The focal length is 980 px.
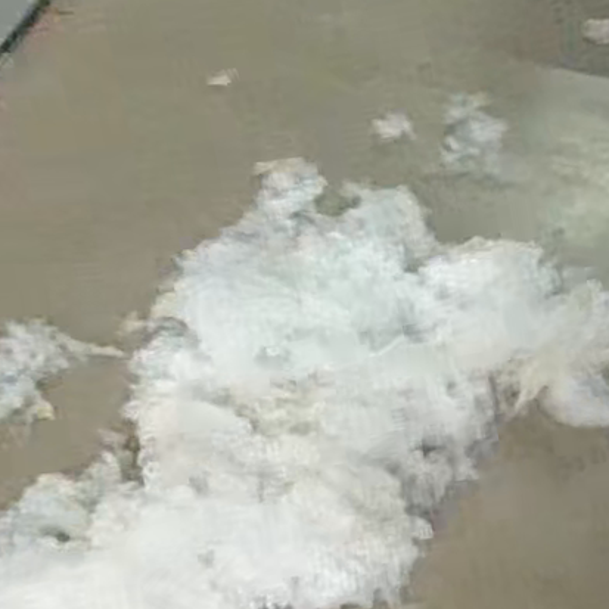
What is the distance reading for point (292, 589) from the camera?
1364 mm

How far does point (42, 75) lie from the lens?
2.378 m

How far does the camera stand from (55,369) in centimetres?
176.9

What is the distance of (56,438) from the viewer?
171.1 centimetres

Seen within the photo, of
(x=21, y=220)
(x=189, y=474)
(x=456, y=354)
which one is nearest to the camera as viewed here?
(x=189, y=474)

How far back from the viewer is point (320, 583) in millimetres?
1369

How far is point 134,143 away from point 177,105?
0.462ft

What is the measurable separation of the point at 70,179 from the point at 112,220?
13.3 cm

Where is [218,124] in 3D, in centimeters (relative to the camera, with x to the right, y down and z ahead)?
(-20.5, -44.2, 248.1)

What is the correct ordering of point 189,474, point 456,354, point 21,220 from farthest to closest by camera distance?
point 21,220 > point 456,354 > point 189,474

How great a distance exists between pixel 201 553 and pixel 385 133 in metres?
1.045

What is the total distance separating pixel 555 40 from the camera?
7.977 feet

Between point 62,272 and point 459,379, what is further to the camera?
point 62,272

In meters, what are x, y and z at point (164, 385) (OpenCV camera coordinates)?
(-0.219, 0.130, 1.600)

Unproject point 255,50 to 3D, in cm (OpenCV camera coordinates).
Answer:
(-11.5, -62.7, 248.5)

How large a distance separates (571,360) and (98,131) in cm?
133.7

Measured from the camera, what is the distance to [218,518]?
1361 millimetres

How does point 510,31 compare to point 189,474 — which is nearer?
point 189,474

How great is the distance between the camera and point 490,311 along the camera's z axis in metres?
1.642

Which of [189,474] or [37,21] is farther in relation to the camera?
[37,21]

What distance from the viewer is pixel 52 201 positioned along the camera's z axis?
2368mm

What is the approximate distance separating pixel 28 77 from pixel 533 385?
4.703 feet

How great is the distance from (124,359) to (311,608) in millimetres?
615
